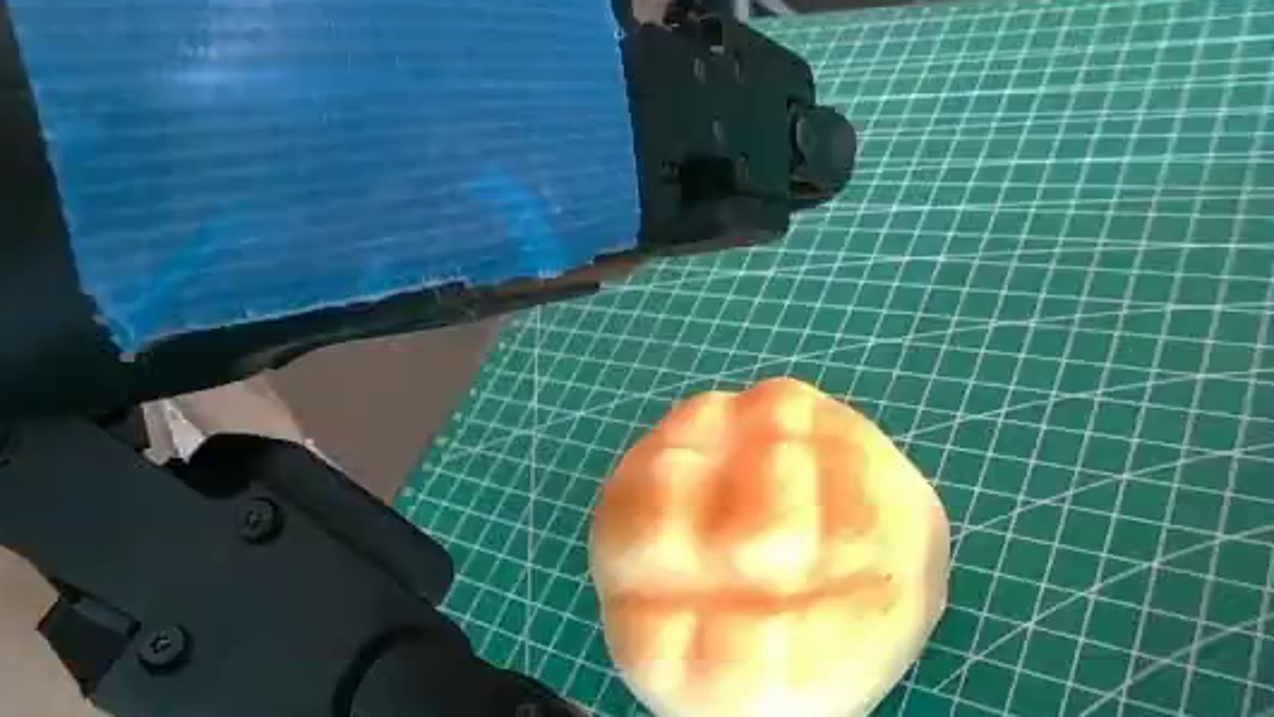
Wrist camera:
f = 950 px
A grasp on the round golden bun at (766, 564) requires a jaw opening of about 7.3 centimetres.
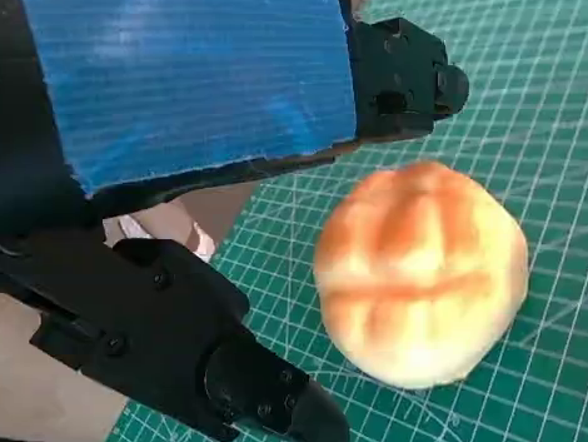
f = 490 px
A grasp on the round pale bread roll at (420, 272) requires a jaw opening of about 7.2 centimetres.
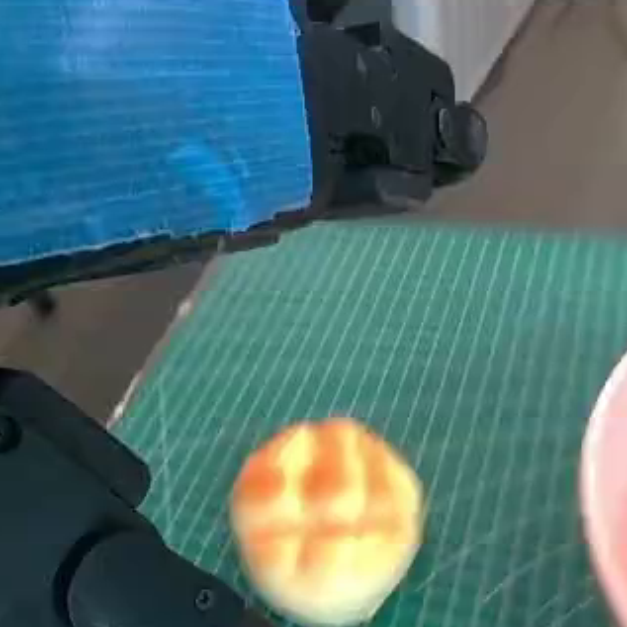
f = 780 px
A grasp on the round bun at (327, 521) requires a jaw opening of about 7.5 centimetres.
